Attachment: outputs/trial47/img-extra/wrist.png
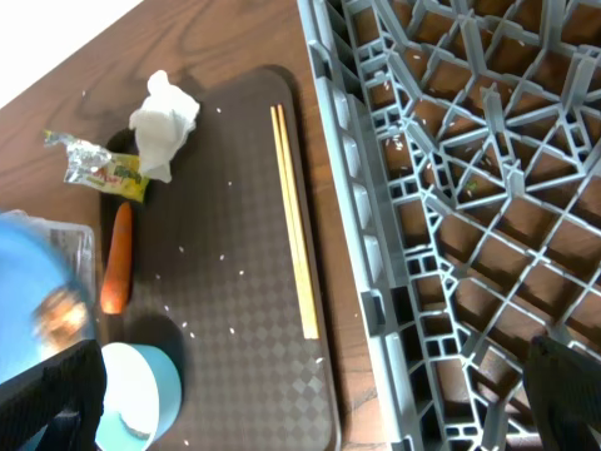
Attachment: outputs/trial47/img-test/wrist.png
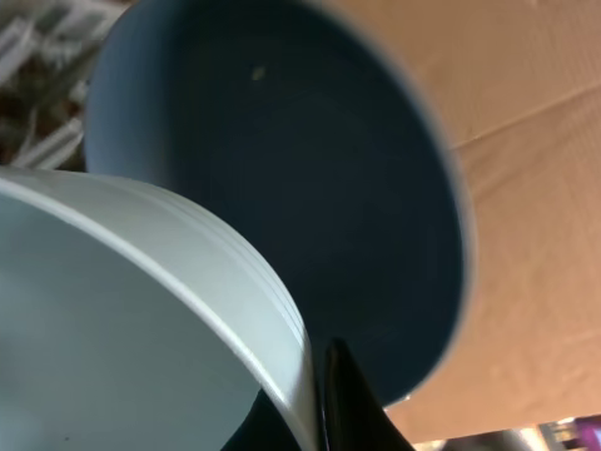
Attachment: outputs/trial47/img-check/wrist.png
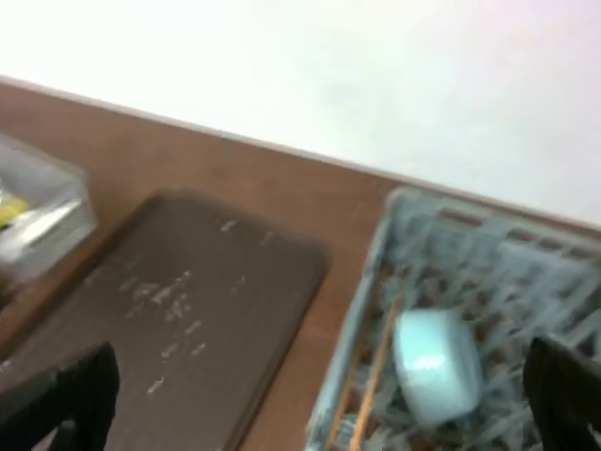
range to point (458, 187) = 699 mm
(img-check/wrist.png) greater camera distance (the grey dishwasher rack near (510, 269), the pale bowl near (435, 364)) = the grey dishwasher rack
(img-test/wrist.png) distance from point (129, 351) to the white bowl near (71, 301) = 22 mm
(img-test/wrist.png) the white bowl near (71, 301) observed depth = 119 mm
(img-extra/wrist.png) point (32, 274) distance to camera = 323 mm
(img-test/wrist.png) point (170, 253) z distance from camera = 71 mm
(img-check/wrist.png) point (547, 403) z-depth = 80 mm
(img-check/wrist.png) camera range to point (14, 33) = 769 mm
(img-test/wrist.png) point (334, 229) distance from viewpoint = 202 mm
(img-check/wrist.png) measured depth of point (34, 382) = 75 mm
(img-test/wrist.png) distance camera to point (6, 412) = 128 mm
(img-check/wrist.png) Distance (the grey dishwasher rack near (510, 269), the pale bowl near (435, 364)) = 259 mm
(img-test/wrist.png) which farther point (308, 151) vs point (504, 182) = point (504, 182)
